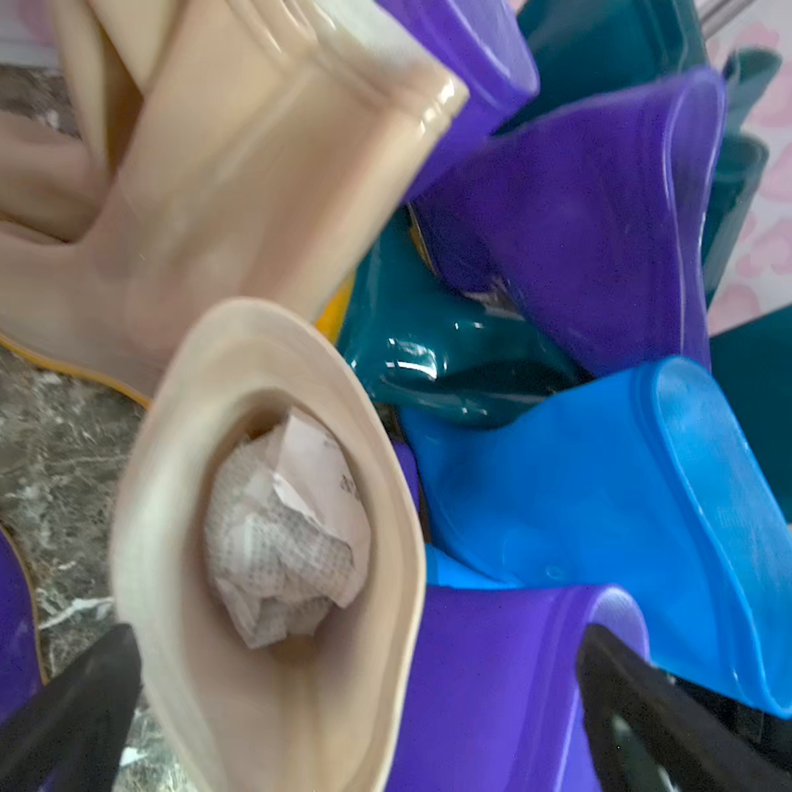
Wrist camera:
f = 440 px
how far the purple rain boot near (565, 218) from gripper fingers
roughly 245mm

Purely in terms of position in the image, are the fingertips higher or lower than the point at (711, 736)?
higher

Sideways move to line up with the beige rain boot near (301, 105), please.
left: 25mm

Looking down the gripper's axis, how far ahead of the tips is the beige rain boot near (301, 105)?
roughly 180mm

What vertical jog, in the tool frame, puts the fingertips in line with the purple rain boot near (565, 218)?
up: 58mm

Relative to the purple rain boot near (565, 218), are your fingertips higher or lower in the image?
lower

